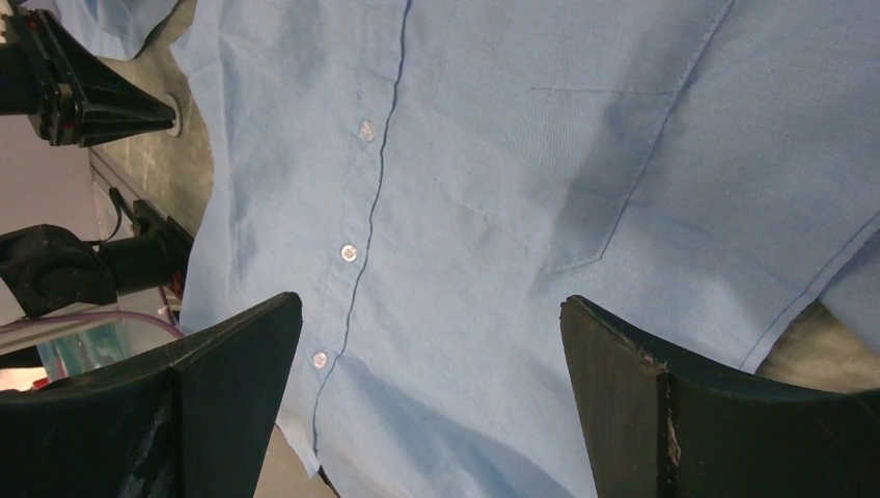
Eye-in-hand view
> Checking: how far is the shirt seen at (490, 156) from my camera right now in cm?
21
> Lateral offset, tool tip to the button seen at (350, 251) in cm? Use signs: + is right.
-6
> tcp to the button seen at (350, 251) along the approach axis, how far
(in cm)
11
